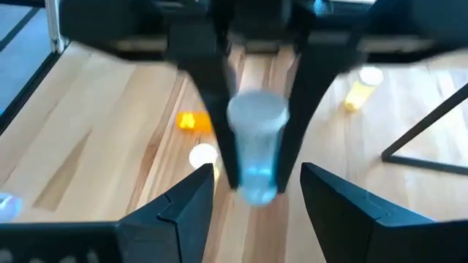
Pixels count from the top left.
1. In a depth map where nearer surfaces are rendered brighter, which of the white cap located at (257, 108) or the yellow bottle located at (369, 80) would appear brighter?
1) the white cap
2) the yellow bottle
1)
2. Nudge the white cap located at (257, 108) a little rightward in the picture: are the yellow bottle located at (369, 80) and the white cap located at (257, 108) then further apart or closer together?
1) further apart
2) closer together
2)
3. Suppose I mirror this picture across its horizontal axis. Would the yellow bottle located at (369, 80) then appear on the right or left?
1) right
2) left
1)
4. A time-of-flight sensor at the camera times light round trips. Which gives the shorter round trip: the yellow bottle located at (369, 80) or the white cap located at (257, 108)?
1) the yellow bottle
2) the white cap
2)
